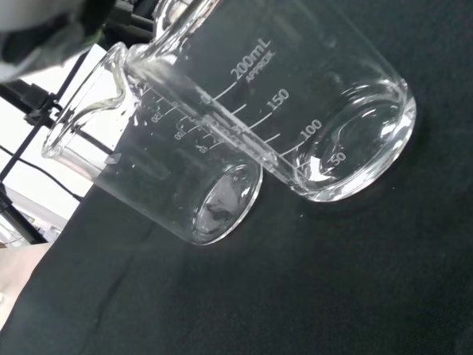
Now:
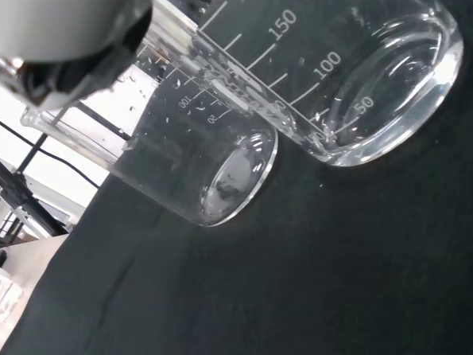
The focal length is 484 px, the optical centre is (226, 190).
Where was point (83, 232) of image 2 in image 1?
[69, 240]
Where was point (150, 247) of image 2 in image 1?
[143, 259]
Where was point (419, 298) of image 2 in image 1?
[378, 312]
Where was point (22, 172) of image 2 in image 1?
[2, 181]
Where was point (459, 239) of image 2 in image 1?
[408, 267]
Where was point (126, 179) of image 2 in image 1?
[131, 202]
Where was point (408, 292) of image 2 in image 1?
[370, 306]
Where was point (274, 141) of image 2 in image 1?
[259, 172]
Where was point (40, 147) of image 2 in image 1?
[20, 157]
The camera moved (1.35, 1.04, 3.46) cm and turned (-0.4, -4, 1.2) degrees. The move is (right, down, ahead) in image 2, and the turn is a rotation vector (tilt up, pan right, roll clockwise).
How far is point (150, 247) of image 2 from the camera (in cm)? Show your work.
Same point in image 1: (143, 259)
Lens distortion: small
Without the rotation = (143, 259) rotated by (0.4, 4, -1.2) degrees = (179, 256)
Disparity in x = 179 - 150 = 29 px
Pixels from centre = 179 - 226 = -47 px
Depth = (focal length * move right - pixels from centre * move ahead) / disparity = (484 * 1.35 - (-47) * 3.46) / 29 = (653.4 - (-162.62)) / 29 = 816.02 / 29 = 28.1 cm
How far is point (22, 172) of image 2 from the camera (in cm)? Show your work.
Same point in image 1: (2, 181)
Lens distortion: small
Without the rotation = (2, 181) rotated by (0.4, 4, -1.2) degrees = (42, 182)
Disparity in x = 42 - 22 = 20 px
Pixels from centre = 42 - 226 = -184 px
Depth = (focal length * move right - pixels from centre * move ahead) / disparity = (484 * 1.35 - (-184) * 3.46) / 20 = (653.4 - (-636.64)) / 20 = 1290.04 / 20 = 64.5 cm
